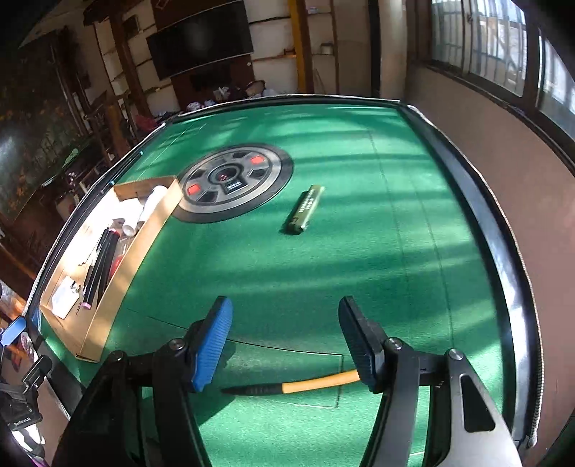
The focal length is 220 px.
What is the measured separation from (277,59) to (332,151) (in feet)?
7.386

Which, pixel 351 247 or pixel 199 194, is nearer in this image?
pixel 351 247

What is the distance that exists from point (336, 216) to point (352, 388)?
0.650 ft

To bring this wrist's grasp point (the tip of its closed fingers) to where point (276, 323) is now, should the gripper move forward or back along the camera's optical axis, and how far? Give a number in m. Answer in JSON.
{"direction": "forward", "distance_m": 0.067}

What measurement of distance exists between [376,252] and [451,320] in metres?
0.116

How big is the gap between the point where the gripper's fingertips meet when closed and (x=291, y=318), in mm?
77

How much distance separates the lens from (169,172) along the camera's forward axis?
0.414 metres

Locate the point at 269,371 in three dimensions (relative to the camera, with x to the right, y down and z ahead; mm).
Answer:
(-14, 112, 168)

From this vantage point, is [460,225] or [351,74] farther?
[351,74]

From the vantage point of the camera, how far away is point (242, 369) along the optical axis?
0.171 meters

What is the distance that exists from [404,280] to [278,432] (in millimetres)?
189

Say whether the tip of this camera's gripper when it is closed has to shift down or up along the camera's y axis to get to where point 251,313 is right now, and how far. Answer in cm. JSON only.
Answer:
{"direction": "down", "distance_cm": 3.3}

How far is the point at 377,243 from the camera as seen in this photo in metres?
0.239

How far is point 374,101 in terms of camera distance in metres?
0.550

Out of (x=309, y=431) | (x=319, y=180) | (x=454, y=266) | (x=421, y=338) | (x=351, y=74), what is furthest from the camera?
(x=351, y=74)

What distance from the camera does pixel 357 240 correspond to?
245 mm

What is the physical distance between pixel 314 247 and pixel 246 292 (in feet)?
0.292

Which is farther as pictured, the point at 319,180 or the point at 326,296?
the point at 319,180

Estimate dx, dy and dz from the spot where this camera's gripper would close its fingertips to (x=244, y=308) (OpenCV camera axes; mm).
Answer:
(-42, 29, 81)

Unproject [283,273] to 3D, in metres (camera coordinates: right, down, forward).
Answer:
(-0.003, 0.032, 0.231)

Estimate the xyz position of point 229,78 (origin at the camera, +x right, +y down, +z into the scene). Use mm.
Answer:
(-641, -1856, 1933)

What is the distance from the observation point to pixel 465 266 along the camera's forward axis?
0.198 meters

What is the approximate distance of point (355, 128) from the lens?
43.8 cm

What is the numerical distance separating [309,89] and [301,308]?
2414 millimetres

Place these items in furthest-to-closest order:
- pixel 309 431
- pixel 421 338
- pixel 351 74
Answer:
pixel 351 74
pixel 421 338
pixel 309 431

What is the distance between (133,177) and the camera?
43.9 cm

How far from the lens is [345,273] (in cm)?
22.1
